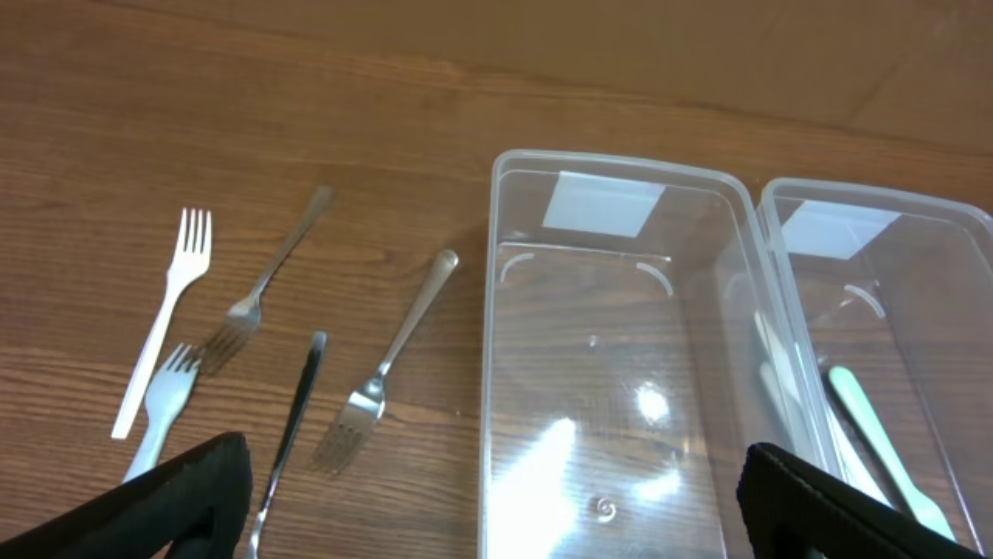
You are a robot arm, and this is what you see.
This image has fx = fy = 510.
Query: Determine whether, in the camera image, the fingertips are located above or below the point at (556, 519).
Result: Above.
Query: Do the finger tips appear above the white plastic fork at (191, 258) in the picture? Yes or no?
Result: No.
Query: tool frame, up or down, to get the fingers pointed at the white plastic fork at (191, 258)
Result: Down.
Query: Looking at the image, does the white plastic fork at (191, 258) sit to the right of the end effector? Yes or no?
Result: No.
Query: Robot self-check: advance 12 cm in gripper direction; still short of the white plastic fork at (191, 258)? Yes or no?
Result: Yes.
